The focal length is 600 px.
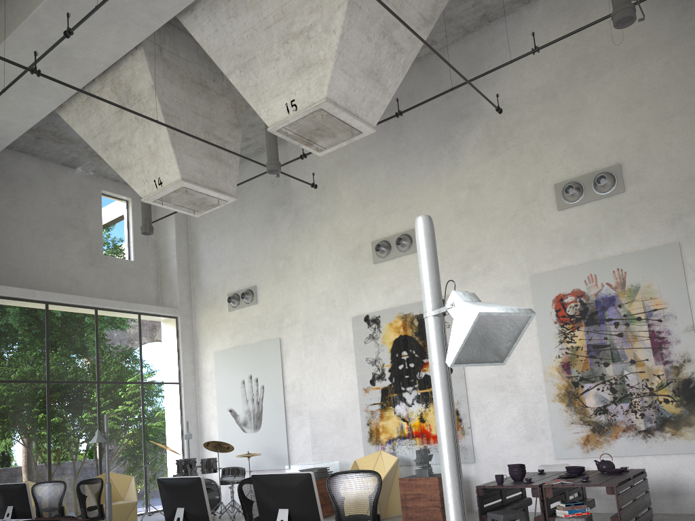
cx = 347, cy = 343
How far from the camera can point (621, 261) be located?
911 cm

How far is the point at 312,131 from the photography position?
342 inches

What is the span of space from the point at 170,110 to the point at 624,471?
8572mm

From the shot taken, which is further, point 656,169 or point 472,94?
point 472,94

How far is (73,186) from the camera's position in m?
14.7

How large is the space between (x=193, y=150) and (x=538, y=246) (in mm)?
5973

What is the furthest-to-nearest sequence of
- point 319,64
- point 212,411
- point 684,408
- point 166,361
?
1. point 166,361
2. point 212,411
3. point 684,408
4. point 319,64

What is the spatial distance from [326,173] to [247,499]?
27.7 feet

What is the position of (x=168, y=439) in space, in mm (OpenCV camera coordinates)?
(-10355, 5593, 34518)

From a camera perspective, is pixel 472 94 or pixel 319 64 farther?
pixel 472 94

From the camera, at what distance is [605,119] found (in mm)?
9405

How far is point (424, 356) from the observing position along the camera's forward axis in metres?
11.1

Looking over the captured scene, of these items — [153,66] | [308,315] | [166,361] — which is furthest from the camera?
[166,361]

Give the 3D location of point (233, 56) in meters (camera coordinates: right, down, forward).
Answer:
(-1.64, -4.14, 8.61)

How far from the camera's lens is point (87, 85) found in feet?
34.1

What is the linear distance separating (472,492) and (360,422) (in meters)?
2.65

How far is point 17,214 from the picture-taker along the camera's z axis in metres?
13.5

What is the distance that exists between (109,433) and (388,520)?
979 inches

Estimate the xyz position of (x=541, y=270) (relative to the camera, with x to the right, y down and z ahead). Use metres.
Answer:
(3.21, -1.21, 9.87)

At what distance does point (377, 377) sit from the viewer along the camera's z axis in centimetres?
1169

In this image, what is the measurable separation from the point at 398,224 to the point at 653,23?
16.9 ft

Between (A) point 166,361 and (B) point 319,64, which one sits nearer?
(B) point 319,64

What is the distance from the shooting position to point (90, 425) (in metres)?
29.7
